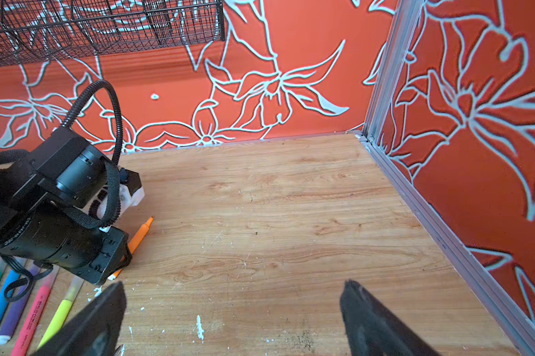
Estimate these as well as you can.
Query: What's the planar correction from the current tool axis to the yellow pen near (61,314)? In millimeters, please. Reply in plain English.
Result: Aligning the claw with the yellow pen near (61,314) in the end effector's frame takes 247 mm left and 245 mm down.
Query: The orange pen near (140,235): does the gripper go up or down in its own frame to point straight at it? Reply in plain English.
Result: For pointing at the orange pen near (140,235), the required vertical shift in the gripper's frame is down.
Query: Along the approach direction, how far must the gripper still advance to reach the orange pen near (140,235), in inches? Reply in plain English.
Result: The fingertips would draw level with the orange pen near (140,235) after a forward move of 10.3 in.
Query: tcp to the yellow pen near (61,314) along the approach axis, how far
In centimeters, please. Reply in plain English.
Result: The approach-axis offset between the TCP and the yellow pen near (61,314) is 14.3 cm.
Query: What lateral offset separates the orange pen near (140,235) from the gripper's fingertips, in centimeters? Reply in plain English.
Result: The lateral shift required before the jaws line up with the orange pen near (140,235) is 16.9 cm left.
